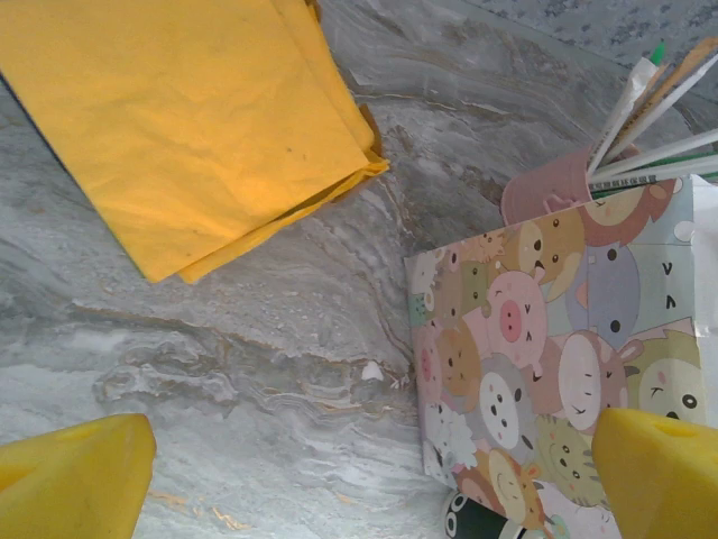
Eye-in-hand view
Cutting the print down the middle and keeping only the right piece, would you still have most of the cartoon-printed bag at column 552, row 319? yes
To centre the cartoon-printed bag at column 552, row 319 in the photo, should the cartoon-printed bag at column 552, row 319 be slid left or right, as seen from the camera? left
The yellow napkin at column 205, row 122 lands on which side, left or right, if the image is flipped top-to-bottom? left
